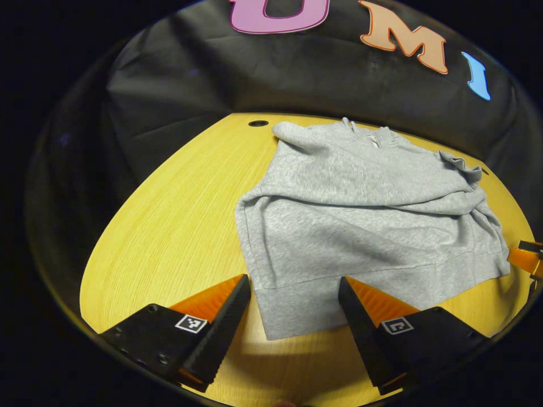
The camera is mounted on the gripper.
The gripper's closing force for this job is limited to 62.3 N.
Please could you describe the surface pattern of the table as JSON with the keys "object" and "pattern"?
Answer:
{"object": "table", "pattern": "wood grain"}
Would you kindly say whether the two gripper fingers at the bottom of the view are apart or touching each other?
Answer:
Apart
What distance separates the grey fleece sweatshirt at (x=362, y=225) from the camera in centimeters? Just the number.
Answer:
17.4
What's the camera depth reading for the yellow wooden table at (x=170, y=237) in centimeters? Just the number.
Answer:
18.6
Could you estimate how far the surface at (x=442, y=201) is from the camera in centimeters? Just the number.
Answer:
16.1
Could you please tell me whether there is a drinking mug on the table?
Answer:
No, there is no drinking mug on the table.
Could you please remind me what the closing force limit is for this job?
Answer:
62.3 N
